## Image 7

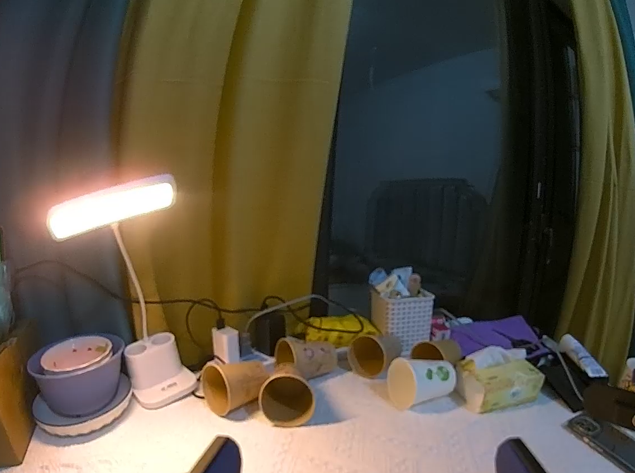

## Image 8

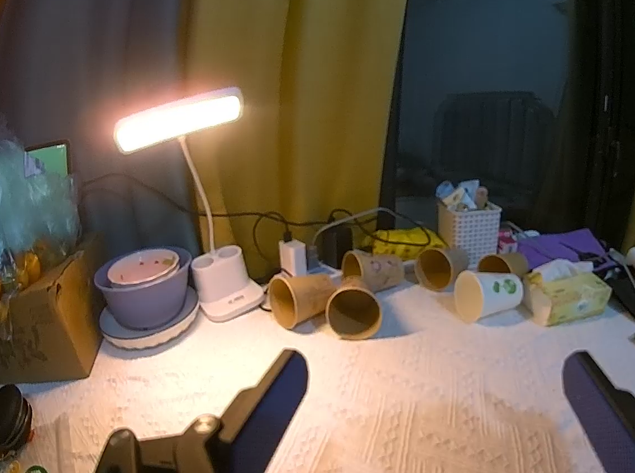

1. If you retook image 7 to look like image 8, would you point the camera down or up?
down
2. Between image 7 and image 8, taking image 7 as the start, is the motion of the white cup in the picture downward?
no
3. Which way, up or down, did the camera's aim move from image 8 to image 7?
up
